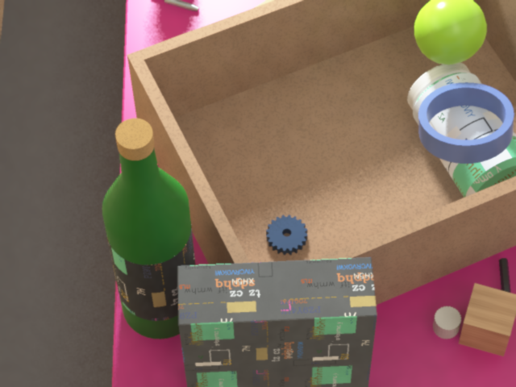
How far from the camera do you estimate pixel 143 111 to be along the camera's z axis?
1462 millimetres

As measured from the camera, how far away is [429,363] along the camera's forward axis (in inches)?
54.33

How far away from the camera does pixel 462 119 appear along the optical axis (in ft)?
4.700

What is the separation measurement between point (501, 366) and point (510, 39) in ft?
1.174

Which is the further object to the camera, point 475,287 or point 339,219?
point 339,219

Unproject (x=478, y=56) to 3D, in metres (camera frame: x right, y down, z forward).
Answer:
(0.239, -0.148, 1.566)

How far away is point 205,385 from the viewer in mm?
1294

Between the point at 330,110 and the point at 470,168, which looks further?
the point at 330,110

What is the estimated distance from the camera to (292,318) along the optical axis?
3.902ft

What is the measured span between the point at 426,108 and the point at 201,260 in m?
0.270

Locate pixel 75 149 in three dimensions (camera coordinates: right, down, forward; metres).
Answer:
(-0.329, -0.079, 2.595)

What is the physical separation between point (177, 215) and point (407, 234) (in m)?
0.220

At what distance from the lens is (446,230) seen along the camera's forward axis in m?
1.345

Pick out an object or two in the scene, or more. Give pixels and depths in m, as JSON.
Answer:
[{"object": "gear", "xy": [289, 241], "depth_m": 1.438}]

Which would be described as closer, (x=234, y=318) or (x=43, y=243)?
(x=234, y=318)

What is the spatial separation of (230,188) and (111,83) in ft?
4.030

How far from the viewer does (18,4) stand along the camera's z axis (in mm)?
2771

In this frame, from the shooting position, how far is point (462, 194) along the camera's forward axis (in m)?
1.443
